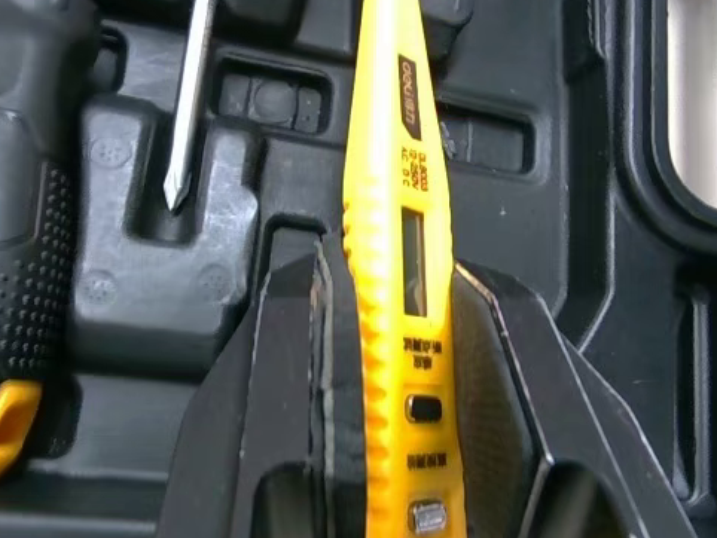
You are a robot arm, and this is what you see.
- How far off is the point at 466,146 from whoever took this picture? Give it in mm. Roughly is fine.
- 129 millimeters
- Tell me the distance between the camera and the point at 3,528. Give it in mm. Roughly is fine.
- 80 millimeters
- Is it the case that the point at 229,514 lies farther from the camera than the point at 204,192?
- no
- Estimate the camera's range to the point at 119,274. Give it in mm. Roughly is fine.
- 96 millimeters
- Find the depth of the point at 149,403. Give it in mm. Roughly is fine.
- 99 millimeters
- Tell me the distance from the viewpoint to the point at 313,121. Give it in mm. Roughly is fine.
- 120 millimeters
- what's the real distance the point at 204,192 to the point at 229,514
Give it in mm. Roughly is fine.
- 64 millimeters
